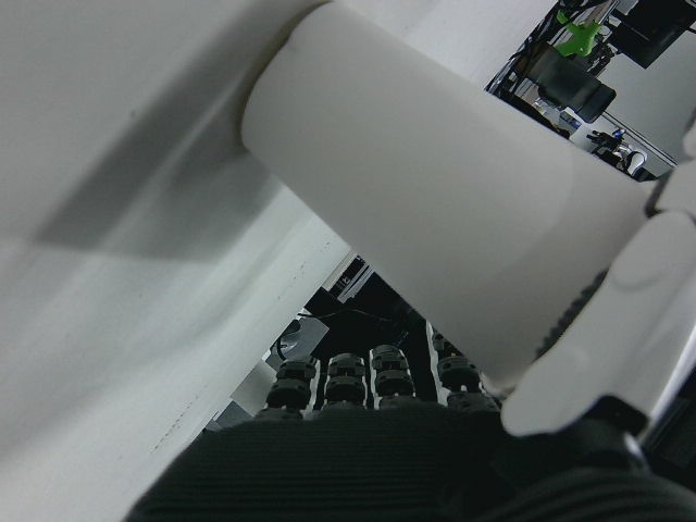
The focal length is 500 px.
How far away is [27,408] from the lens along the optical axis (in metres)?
0.161

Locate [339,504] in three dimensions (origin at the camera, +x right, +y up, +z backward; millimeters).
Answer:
(-2, -38, -81)

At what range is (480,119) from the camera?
11.2 centimetres

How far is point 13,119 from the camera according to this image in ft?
0.281

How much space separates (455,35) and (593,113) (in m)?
0.820

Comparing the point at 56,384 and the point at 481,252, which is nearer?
the point at 481,252

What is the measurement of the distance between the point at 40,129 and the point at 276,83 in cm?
6.3

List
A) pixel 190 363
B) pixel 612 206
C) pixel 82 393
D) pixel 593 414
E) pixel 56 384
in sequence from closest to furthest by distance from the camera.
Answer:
pixel 593 414
pixel 612 206
pixel 56 384
pixel 82 393
pixel 190 363

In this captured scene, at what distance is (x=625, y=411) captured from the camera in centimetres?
7.6

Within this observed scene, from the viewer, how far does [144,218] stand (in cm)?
14.2

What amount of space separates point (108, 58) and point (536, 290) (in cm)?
9.4

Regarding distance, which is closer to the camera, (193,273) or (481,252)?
(481,252)

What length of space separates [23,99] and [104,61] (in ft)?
0.054

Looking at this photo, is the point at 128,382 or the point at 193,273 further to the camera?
the point at 128,382

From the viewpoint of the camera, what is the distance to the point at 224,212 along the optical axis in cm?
18.7

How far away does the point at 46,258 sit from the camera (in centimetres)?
11.8

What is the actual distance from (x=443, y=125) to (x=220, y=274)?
14.4 centimetres

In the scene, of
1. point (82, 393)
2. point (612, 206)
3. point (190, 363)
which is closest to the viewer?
point (612, 206)

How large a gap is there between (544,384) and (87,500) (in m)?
0.323

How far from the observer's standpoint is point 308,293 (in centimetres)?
46.7

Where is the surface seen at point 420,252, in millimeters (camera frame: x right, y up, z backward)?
(16, 3, -114)

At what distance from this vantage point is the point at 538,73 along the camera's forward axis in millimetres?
1009

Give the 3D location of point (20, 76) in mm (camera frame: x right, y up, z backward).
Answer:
(-53, 31, -81)
